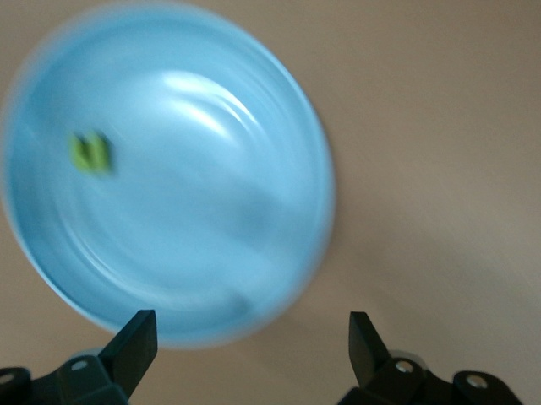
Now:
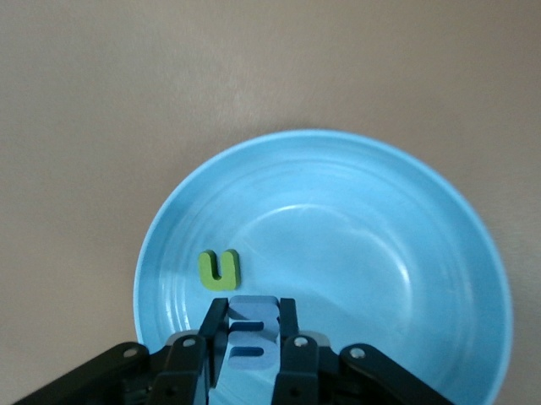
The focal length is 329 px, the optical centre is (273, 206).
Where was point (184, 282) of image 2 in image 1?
[57, 166]
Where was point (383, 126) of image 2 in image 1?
[238, 13]
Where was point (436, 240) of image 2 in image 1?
[279, 117]
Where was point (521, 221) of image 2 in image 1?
[361, 105]
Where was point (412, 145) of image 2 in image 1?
[264, 32]
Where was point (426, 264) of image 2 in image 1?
[273, 142]
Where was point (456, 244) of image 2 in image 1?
[293, 119]
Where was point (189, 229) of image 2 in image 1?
[57, 113]
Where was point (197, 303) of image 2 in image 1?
[71, 187]
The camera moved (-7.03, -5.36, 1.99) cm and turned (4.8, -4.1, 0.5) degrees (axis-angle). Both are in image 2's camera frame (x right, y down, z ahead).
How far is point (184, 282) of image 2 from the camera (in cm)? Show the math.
Same point in image 1: (57, 166)
Lens distortion: small
Corrected for the turn = (57, 166) rotated by (-4.8, 4.1, -0.5) degrees = (90, 197)
Parallax in x = 90 - 184 = -94 px
Pixels from centre = 90 - 273 = -183 px
Depth = (focal length * move right - pixels from centre * move ahead) / parallax = (329 * (-7.03) - (-183) * 1.99) / (-94) = (-2312.87 - (-364.17)) / (-94) = -1948.7 / (-94) = 20.7 cm
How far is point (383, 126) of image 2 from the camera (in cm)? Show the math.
Same point in image 1: (238, 13)
Lens distortion: small
Corrected for the turn = (238, 13) rotated by (-4.8, 4.1, -0.5) degrees = (261, 49)
Parallax in x = 261 - 383 = -122 px
Pixels from centre = 261 - 273 = -12 px
Depth = (focal length * move right - pixels from centre * move ahead) / parallax = (329 * (-7.03) - (-12) * 1.99) / (-122) = (-2312.87 - (-23.88)) / (-122) = -2288.99 / (-122) = 18.8 cm
